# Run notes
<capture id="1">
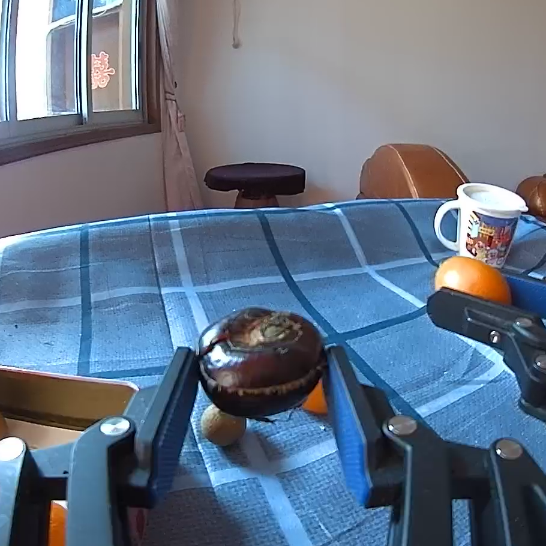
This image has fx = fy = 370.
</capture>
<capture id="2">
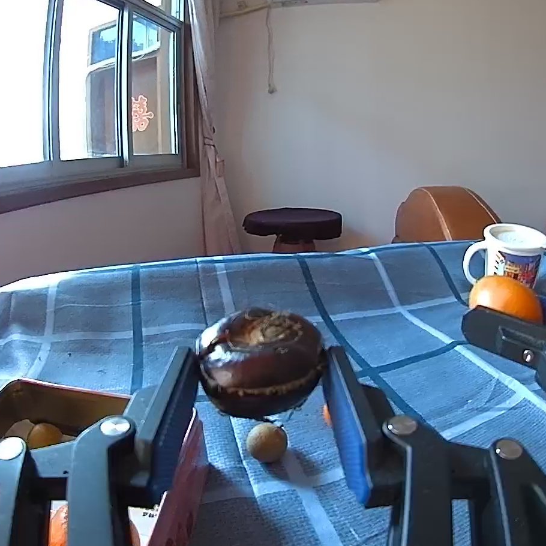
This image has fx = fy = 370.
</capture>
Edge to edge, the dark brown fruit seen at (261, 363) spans 4 centimetres.
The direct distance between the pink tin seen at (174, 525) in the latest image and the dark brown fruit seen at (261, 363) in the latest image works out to 10 centimetres.
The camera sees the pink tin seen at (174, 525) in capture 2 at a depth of 13 centimetres.
